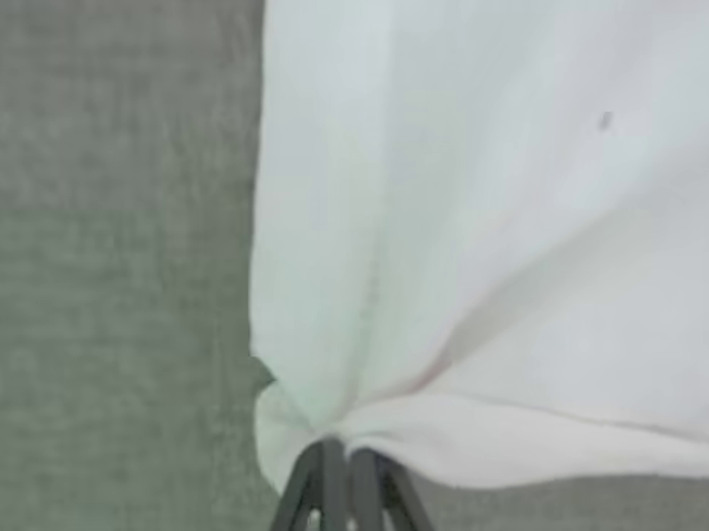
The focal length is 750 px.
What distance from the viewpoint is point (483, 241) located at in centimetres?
10.8

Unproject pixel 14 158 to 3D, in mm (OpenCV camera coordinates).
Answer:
(-47, -15, 106)

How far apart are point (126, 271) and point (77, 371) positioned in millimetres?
17

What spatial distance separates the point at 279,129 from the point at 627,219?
0.174ft

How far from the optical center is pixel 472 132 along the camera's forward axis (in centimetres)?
10.6

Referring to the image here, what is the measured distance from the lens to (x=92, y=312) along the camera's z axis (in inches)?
4.34

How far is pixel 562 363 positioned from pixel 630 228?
23 millimetres

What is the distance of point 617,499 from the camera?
0.127 metres

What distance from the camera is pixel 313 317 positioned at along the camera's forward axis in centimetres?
11.0

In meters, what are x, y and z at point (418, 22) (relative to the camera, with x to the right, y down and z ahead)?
(0.009, -0.032, 0.104)

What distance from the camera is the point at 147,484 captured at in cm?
11.5

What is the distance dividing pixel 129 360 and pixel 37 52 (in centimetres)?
4.4

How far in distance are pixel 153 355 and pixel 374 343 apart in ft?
0.109

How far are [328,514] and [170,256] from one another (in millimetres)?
47

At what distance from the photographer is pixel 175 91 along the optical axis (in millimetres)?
107

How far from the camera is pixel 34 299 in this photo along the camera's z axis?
0.357 ft

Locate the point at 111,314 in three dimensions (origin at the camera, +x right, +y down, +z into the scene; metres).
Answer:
(-0.036, 0.007, 0.111)

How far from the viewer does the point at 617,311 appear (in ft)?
0.379
